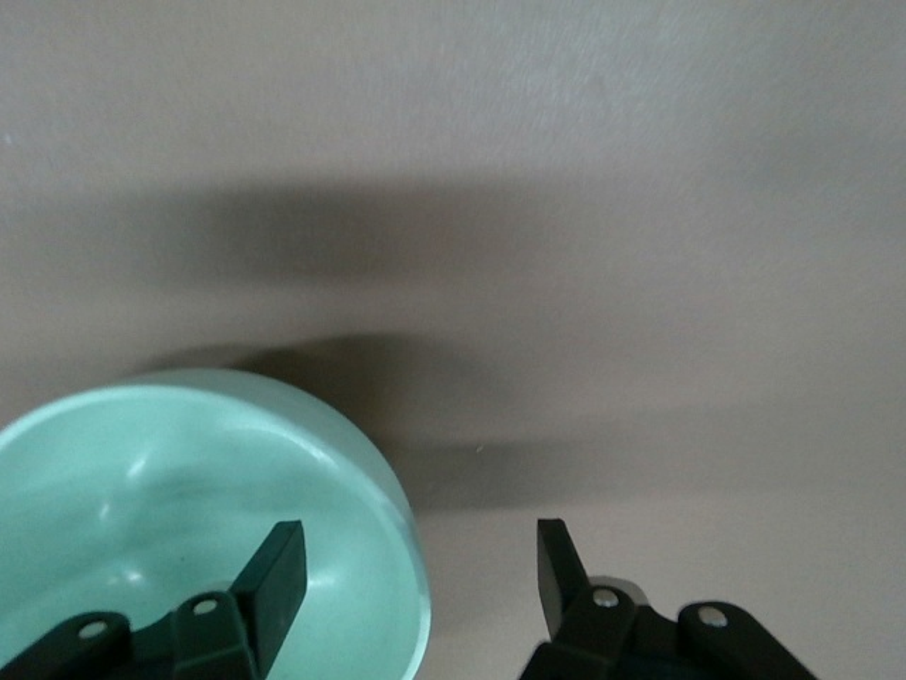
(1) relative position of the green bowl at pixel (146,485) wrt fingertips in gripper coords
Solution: Left: 0.097 metres / up: 0.007 metres / forward: 0.028 metres
